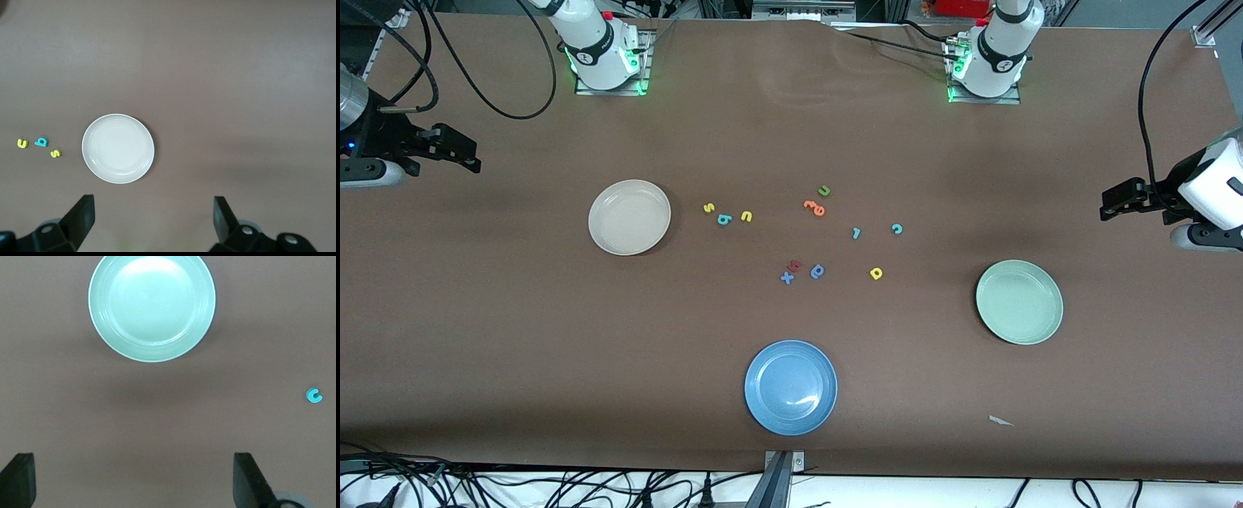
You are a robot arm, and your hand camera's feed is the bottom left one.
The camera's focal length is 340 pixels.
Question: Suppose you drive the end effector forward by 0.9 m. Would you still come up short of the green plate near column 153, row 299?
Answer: no

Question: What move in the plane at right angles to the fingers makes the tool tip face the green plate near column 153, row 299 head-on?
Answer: right 0.005 m / up 0.082 m

